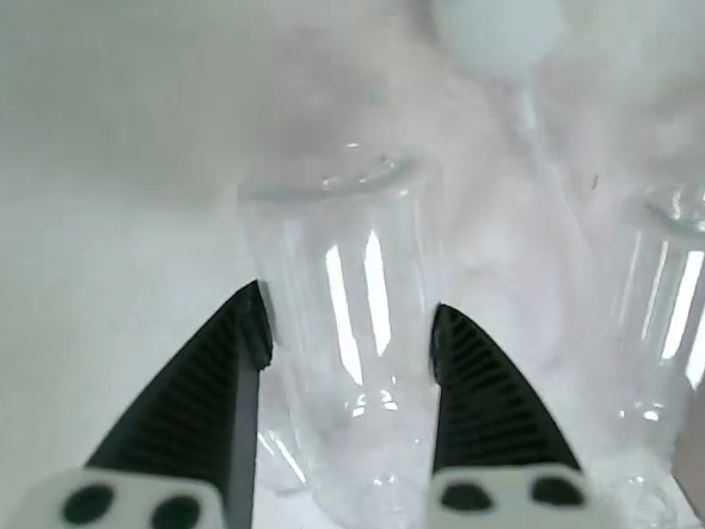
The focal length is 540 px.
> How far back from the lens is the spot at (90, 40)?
0.127 meters.
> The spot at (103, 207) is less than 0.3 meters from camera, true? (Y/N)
Y.
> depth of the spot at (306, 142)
0.146 meters.
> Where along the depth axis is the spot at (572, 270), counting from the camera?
0.174 meters.
